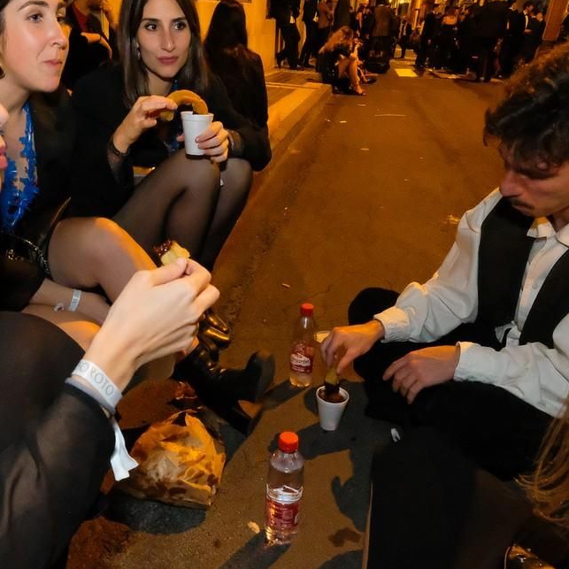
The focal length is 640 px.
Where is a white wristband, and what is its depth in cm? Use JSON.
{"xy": [110, 411], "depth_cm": 71.0}
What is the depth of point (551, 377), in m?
1.099
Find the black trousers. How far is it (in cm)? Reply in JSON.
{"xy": [450, 401], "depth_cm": 113.4}
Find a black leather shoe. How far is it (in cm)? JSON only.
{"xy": [226, 382], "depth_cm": 130.8}
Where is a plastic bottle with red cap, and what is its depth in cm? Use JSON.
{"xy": [284, 489], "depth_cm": 110.6}
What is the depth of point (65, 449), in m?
0.674
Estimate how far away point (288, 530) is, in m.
1.121
